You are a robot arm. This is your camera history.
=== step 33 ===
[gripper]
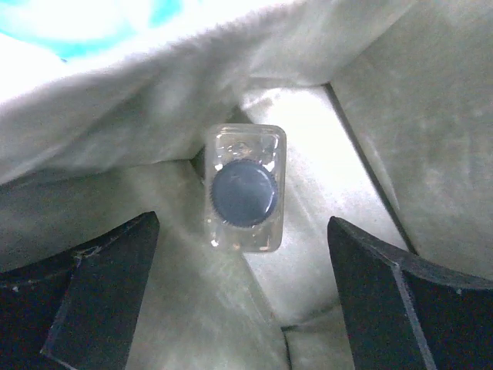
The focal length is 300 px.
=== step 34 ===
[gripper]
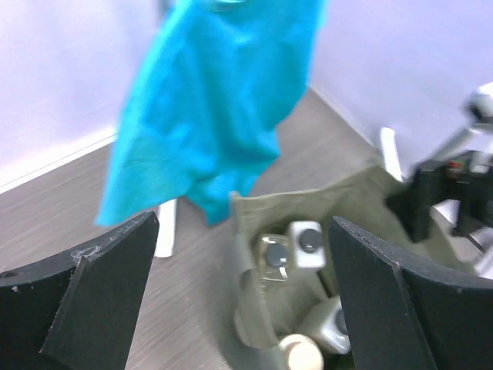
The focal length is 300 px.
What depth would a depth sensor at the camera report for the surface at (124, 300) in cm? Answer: 11.0 cm.
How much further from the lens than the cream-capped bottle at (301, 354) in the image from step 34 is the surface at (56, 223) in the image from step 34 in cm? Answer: 19.9 cm.
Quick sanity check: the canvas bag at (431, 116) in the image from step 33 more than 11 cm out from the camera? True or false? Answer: True.
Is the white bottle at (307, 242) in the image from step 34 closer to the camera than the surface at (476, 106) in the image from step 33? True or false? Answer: False.
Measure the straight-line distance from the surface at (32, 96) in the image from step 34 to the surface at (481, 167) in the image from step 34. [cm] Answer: 67.6 cm.
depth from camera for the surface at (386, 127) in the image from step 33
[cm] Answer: 24.8 cm.
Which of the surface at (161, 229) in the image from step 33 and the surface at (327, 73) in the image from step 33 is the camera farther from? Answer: The surface at (327, 73) in the image from step 33.
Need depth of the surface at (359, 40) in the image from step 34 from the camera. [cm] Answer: 72.9 cm.
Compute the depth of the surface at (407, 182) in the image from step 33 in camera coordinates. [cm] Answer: 25.9 cm.
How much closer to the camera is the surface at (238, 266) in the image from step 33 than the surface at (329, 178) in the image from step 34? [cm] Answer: 42.2 cm.
